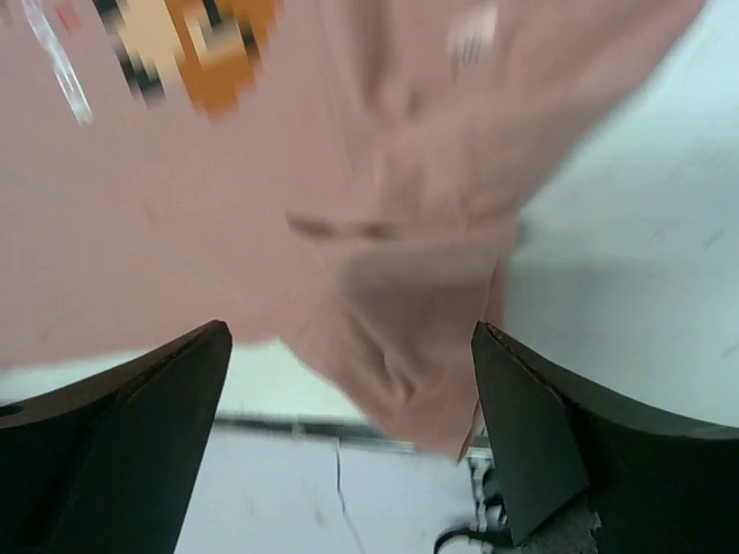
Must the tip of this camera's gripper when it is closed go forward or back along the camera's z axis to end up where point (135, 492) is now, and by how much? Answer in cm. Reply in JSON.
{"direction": "back", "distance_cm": 5.8}

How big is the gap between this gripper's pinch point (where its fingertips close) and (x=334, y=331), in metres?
0.13

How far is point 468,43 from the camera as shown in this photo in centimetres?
19.3

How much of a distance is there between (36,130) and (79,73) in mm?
58

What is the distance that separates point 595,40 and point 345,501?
1.039ft

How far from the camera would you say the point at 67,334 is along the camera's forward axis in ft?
1.19

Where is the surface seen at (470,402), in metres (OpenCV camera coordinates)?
(0.054, 0.064, 0.244)

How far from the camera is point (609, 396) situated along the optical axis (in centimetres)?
8.7

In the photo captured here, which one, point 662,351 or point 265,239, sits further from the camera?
point 265,239

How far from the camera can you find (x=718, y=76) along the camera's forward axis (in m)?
0.17

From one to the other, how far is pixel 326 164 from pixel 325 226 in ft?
0.11

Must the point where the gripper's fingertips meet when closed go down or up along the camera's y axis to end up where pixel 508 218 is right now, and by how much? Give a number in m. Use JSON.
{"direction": "up", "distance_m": 0.048}

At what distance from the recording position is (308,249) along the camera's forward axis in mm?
256

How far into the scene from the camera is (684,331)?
21.3cm

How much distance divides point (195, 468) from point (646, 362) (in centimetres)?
21.2

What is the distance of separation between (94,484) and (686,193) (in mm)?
227

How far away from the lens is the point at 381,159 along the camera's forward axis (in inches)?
8.87

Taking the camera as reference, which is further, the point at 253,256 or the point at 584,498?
the point at 253,256

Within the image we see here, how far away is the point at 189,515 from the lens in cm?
40.4

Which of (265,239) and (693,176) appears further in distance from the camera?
(265,239)

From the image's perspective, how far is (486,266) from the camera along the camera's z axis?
8.88 inches

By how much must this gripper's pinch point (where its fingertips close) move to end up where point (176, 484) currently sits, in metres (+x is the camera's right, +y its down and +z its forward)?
(-0.041, 0.032, -0.040)

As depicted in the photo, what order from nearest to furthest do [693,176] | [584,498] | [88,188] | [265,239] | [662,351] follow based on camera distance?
[584,498] → [693,176] → [662,351] → [265,239] → [88,188]

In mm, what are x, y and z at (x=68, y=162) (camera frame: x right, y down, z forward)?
(-195, -79, 289)

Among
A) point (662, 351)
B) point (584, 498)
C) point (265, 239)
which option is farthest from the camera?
point (265, 239)

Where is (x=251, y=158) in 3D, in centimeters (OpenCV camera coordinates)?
(-6.5, -6.9, 24.7)

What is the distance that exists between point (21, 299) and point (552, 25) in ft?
1.37
